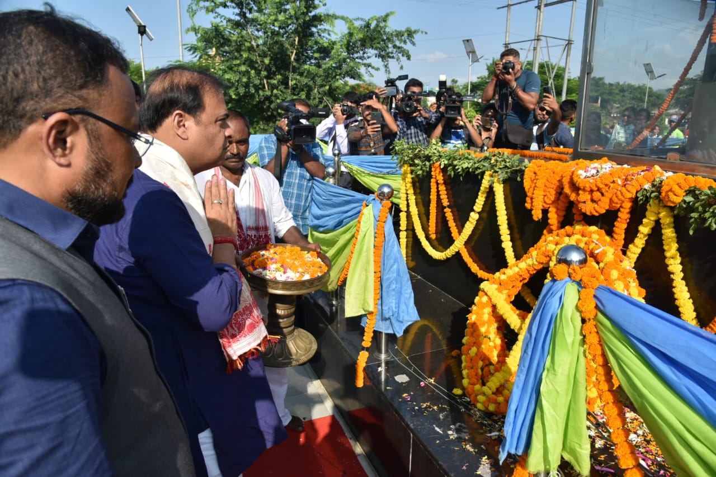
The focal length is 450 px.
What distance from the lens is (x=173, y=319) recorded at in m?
1.54

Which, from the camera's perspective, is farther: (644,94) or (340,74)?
(340,74)

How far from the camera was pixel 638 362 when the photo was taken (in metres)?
1.33

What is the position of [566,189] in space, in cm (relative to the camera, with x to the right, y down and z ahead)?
(126, -30, 272)

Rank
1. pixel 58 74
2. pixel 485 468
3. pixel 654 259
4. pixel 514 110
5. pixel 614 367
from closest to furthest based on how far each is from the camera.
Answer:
pixel 58 74 < pixel 614 367 < pixel 485 468 < pixel 654 259 < pixel 514 110

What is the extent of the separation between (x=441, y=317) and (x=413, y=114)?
292 cm

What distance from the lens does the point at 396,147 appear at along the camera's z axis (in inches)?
183

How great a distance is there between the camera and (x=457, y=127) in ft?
18.3

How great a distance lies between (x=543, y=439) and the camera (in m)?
1.55

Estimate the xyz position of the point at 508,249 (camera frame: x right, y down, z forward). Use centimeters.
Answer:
(112, 8, 336)

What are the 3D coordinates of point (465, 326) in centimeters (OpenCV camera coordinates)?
(86, 70, 361)

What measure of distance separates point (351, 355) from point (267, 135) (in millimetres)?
2700

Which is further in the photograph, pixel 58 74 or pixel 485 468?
pixel 485 468

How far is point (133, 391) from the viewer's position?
821mm

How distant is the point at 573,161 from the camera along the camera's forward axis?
2.89 m

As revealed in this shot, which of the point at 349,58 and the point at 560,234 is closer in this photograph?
the point at 560,234

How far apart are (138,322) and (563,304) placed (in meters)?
1.29

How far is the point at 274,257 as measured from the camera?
2.58 metres

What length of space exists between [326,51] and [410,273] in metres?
11.5

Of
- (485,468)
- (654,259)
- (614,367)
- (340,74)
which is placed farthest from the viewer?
(340,74)

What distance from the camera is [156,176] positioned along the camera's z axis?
4.99 feet

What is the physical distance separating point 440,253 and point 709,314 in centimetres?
229

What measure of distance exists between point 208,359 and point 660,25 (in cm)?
391
